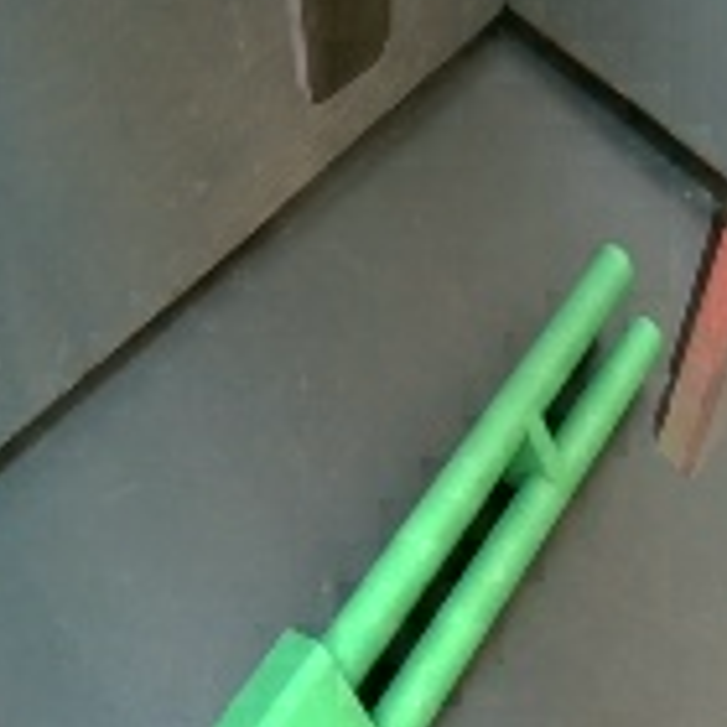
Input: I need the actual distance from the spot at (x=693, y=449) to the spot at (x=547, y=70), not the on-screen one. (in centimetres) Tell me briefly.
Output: approx 21.4cm
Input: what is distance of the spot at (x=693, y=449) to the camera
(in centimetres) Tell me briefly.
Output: Roughly 12.8cm from the viewpoint.
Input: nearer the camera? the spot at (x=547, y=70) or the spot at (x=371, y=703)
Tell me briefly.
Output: I'd say the spot at (x=371, y=703).
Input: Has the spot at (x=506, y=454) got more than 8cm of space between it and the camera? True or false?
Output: True
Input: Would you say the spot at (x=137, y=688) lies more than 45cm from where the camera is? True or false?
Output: False
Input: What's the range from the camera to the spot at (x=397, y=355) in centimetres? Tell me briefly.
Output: It's roughly 26.1cm from the lens.
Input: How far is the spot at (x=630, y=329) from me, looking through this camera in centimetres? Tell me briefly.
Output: Approximately 24.0cm.
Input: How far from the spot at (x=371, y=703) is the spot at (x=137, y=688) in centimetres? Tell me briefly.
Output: Roughly 6.2cm in a straight line.
